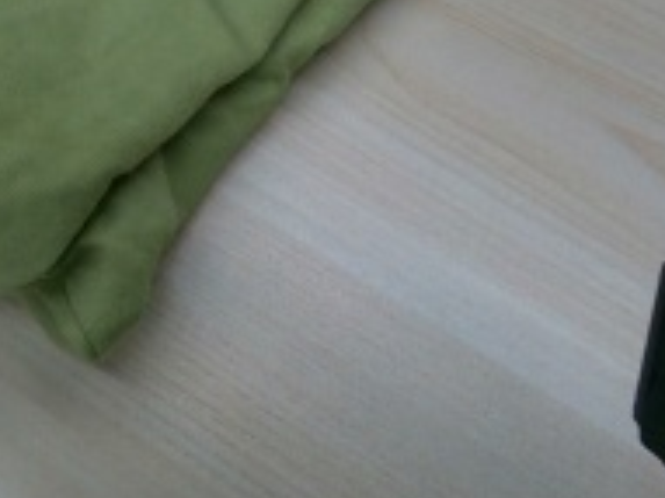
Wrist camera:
How much farther away does point x=579, y=165 sit than point x=29, y=363, in cm? Leave out the unit.
Answer: 4.5
How much farther away does point x=614, y=377 sit than point x=158, y=109, in cm? Leave out the unit.
Answer: 2.6
camera to point x=579, y=207 distance pls
Give it in cm. Leave out the unit.
Answer: 17.9
Work out how far point x=297, y=116 is from the camera's viewpoint. Give it in cm. Leave out the unit.
Answer: 17.6
How far does the camera sit from point x=203, y=217, in cm? Leave out the unit.
Answer: 16.0
